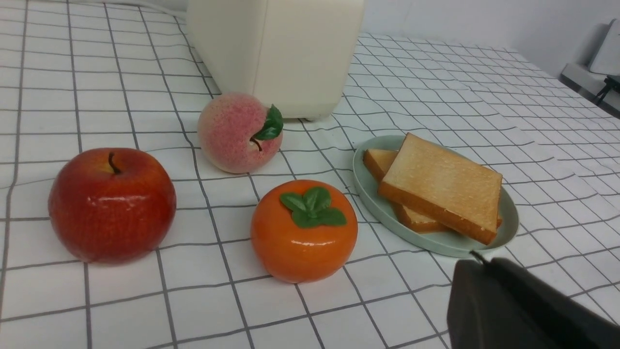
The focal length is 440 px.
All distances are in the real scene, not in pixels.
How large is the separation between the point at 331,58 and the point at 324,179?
0.13 m

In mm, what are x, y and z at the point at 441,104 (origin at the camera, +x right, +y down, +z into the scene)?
(205, -121, 702)

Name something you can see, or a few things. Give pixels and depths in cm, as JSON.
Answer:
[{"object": "plate", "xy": [373, 194], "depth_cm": 45.3}]

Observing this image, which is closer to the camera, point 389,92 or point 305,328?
point 305,328

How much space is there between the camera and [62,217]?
26.7cm

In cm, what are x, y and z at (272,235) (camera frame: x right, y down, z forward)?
(-2.8, 3.9, 30.2)

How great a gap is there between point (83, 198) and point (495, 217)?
0.36 meters

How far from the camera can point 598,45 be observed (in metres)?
1.17

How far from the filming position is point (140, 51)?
22.43 inches

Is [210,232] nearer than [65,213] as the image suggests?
No

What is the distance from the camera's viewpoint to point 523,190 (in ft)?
1.81

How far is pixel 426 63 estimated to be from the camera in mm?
845

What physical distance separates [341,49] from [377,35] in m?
0.48

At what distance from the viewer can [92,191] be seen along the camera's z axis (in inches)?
10.46

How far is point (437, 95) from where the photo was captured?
2.406ft

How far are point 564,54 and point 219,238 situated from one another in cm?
114.8

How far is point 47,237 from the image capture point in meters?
0.31

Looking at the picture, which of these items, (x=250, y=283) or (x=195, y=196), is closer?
(x=250, y=283)
